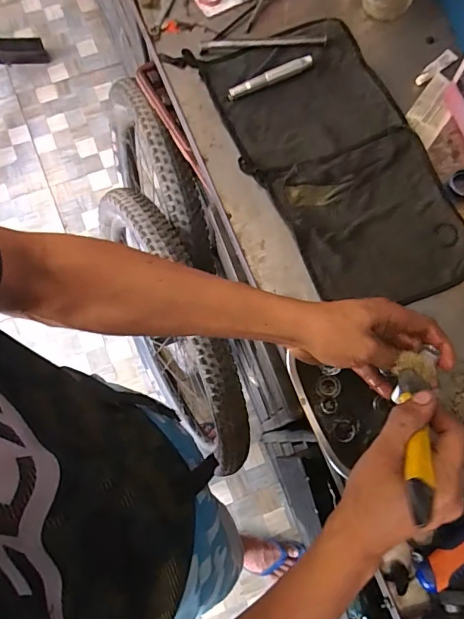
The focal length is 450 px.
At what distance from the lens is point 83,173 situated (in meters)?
1.59

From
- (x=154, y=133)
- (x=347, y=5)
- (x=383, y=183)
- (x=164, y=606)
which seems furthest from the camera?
(x=154, y=133)

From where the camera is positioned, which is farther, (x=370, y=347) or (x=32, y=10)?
(x=32, y=10)

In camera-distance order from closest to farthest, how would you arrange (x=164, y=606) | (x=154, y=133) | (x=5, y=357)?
1. (x=5, y=357)
2. (x=164, y=606)
3. (x=154, y=133)

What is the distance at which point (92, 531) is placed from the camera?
283 millimetres

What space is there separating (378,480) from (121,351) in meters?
1.17

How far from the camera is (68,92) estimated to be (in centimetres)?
165.7

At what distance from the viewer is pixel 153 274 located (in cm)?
39.1

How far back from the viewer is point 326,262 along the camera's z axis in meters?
0.58

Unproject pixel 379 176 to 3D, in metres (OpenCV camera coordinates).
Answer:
(0.199, -0.174, 0.609)

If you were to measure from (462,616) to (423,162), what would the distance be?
0.56 m

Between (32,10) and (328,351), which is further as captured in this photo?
(32,10)

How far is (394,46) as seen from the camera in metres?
0.69

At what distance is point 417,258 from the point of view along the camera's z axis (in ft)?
1.89

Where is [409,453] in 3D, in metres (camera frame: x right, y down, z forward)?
(0.136, 0.111, 0.324)

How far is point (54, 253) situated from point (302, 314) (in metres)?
0.21

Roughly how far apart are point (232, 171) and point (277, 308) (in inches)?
11.39

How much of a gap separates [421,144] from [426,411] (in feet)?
1.42

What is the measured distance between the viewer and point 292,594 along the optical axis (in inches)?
12.78

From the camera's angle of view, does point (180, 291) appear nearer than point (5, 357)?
No

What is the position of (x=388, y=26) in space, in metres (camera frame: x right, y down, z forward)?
(0.229, -0.403, 0.679)

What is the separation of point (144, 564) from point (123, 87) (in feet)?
2.96

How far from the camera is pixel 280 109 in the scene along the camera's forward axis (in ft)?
2.11
